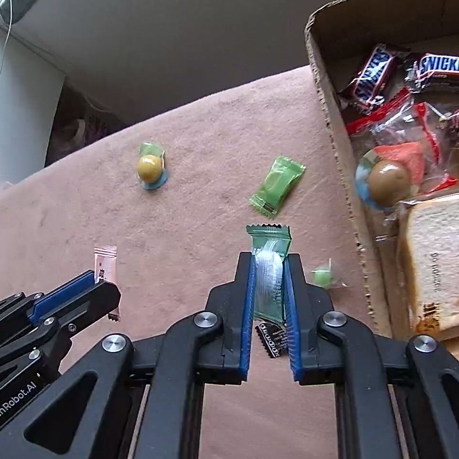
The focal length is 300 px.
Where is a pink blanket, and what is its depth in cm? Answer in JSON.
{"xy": [267, 437], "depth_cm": 17.7}
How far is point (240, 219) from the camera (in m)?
0.241
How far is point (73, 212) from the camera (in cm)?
31.8
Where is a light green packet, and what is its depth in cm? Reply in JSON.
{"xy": [269, 248], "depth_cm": 12.3}
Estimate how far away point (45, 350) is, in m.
0.096
